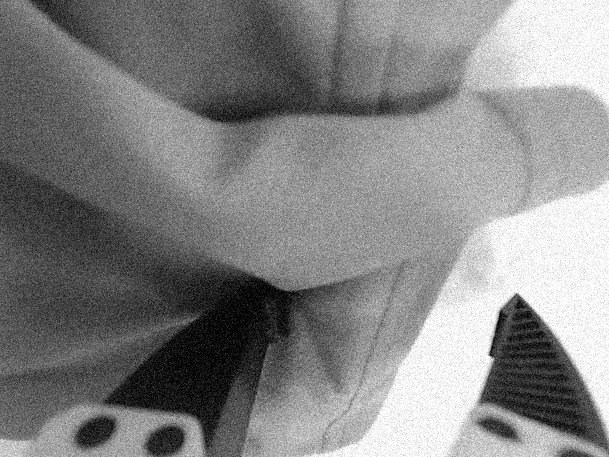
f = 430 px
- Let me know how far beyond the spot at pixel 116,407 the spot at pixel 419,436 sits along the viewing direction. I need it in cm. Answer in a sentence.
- From the viewpoint, the spot at pixel 419,436 is farther than the spot at pixel 116,407 by approximately 10 centimetres.
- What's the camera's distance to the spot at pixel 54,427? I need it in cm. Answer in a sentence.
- The image puts the spot at pixel 54,427 at a depth of 7 centimetres.
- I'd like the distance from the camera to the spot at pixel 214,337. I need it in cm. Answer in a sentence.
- The scene depth at the spot at pixel 214,337 is 10 centimetres.
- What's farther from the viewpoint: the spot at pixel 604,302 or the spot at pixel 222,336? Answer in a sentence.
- Between the spot at pixel 604,302 and the spot at pixel 222,336, the one lying at greater depth is the spot at pixel 604,302.
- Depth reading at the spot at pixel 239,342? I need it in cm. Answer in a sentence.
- Looking through the camera, the spot at pixel 239,342 is about 10 centimetres away.
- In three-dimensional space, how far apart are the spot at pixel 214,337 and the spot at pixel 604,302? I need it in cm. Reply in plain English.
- Straight-line distance, the spot at pixel 214,337 to the spot at pixel 604,302: 11 centimetres.
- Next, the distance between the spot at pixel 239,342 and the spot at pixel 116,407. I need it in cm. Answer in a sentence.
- From the spot at pixel 239,342 to the spot at pixel 116,407 it is 3 centimetres.
